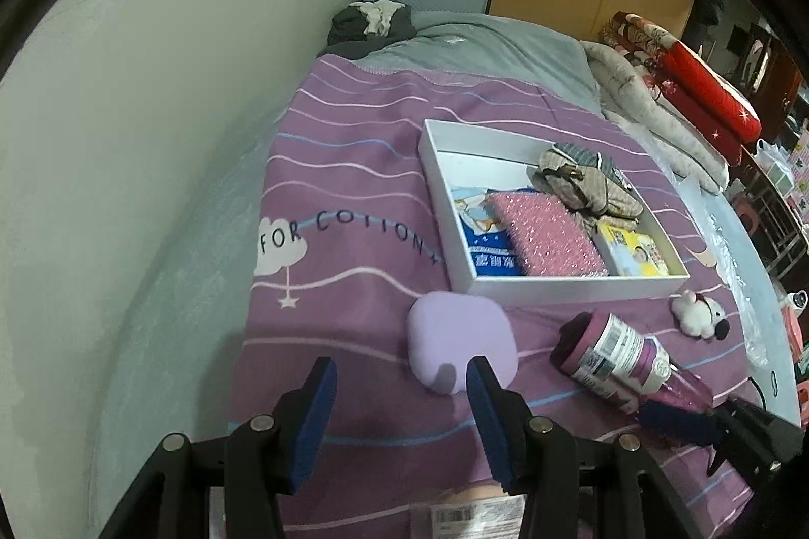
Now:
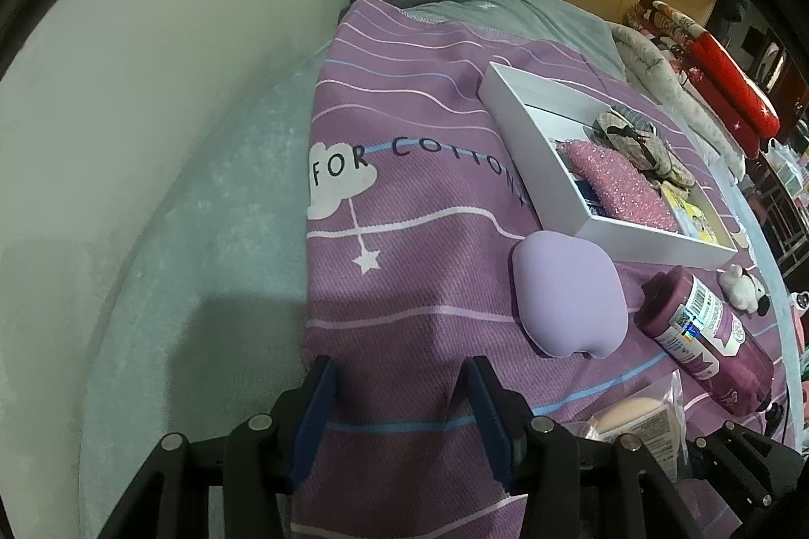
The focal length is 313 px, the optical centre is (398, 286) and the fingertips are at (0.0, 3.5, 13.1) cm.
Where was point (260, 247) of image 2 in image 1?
[217, 308]
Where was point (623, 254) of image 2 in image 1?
[534, 300]
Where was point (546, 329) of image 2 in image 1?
[430, 374]
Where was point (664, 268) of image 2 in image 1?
[589, 307]
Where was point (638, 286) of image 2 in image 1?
[550, 328]
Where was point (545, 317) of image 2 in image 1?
[429, 366]
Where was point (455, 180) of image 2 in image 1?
[360, 248]
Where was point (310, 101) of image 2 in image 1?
[263, 176]
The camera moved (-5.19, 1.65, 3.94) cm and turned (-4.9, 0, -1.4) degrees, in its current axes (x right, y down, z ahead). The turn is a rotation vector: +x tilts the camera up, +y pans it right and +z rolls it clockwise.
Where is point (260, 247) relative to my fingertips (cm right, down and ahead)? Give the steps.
Match in image 1: (217, 308)
Lens distortion: too large to triangulate
Depth ~ 14.7 cm
Right of the camera ~ -7.0 cm
Down from the camera ~ -2.0 cm
From the fingertips = (right, down, depth) - fingertips = (-7.0, -2.0, 14.7) - (0.0, 3.5, 13.1) = (-7.0, -5.5, 1.6) cm
Would closing now pinch that exact spot? no
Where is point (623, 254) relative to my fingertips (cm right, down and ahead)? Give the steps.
Match in image 1: (534, 300)
Lens distortion: too large to triangulate
Depth ~ 16.4 cm
Right of the camera ~ 14.6 cm
Down from the camera ~ -2.1 cm
From the fingertips = (right, down, depth) - fingertips = (14.6, -2.1, 16.4) - (0.0, 3.5, 13.1) = (14.6, -5.6, 3.3) cm
Would closing now pinch that exact spot? no
